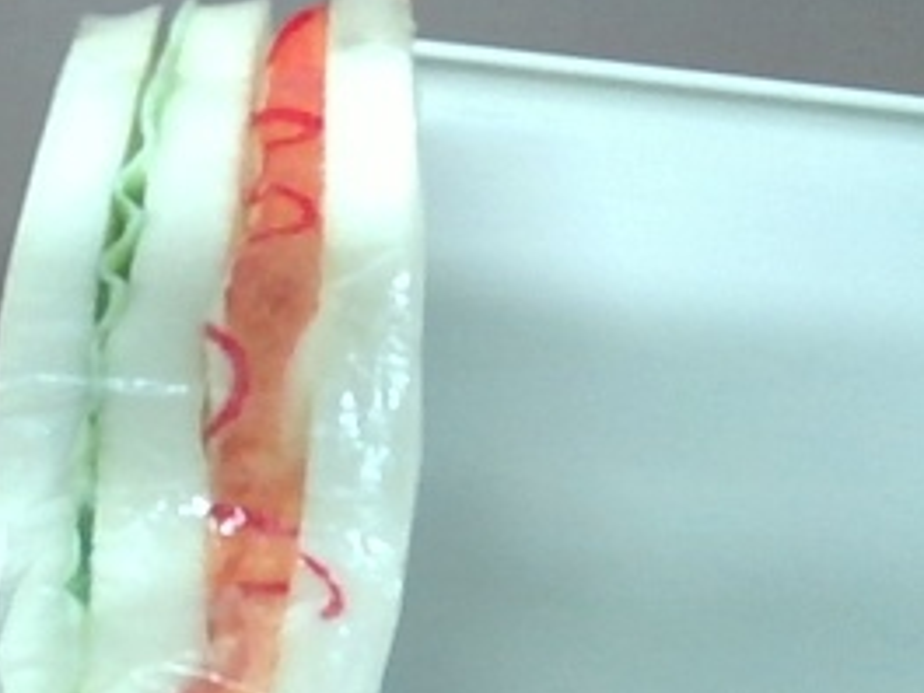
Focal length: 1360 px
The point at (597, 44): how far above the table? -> 0 cm
